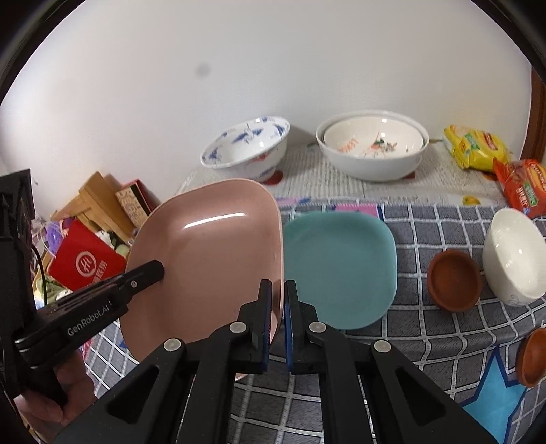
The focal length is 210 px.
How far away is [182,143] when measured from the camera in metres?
0.500

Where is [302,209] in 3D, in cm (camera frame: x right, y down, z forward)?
(3.5, -3.2, 29.1)

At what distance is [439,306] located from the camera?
151 millimetres

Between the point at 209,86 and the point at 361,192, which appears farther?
the point at 209,86

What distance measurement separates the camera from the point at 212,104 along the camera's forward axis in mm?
406

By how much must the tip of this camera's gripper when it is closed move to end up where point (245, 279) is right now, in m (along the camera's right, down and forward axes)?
(-0.023, -0.004, 0.013)

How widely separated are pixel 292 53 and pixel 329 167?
245 millimetres

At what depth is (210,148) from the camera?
1.299ft

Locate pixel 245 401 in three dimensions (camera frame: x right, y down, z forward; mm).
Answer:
(-33, 173, 162)

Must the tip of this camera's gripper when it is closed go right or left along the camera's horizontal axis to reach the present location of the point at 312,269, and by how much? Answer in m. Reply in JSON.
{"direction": "right", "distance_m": 0.041}

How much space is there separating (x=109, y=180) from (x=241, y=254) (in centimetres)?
88.5

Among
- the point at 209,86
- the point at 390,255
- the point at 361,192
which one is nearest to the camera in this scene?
the point at 390,255

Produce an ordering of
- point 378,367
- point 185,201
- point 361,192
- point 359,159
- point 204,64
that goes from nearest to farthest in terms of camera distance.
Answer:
point 378,367 → point 185,201 → point 359,159 → point 361,192 → point 204,64

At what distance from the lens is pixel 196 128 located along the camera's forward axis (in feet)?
1.512

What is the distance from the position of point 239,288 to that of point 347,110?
0.408 m

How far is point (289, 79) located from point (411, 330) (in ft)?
1.498

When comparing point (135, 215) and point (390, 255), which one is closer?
point (390, 255)

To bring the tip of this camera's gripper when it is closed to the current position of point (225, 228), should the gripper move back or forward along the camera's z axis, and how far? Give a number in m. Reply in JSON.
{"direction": "forward", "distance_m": 0.043}

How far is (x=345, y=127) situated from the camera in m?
0.360

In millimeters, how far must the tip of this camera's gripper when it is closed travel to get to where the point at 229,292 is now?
37

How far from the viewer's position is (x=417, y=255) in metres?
0.212

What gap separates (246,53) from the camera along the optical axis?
304 millimetres

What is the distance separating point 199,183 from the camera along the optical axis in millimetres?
464

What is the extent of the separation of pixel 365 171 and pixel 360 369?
0.882ft

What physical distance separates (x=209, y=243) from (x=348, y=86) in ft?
1.278

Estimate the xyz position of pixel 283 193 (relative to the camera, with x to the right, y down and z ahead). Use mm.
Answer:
(9, -67, 353)
